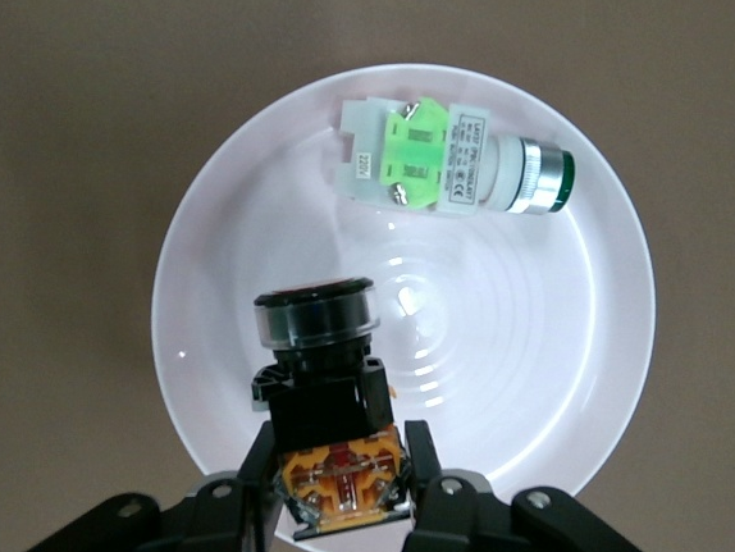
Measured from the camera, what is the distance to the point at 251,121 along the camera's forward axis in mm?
167

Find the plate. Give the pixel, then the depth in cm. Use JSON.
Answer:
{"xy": [553, 379], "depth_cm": 20.2}

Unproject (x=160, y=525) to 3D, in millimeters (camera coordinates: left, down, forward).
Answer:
(46, 56, 112)

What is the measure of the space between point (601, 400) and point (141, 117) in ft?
0.682

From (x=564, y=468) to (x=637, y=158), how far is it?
12.9 centimetres

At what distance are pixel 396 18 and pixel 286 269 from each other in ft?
0.341

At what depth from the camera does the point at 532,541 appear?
0.101 metres

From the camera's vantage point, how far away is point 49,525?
0.633 ft

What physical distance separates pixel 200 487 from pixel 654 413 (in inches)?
7.42

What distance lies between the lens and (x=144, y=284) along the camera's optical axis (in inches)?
7.37

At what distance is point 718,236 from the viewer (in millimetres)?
205

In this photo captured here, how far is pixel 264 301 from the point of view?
13.6 cm

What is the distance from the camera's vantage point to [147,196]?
0.184 m

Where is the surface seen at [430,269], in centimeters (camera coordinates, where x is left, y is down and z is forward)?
(-2.5, -0.3, 19.5)

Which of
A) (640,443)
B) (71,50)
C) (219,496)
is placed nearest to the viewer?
(219,496)

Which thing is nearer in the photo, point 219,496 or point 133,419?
point 219,496

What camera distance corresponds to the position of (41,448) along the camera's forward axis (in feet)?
0.622

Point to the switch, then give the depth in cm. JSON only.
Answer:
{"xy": [323, 365], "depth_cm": 13.3}
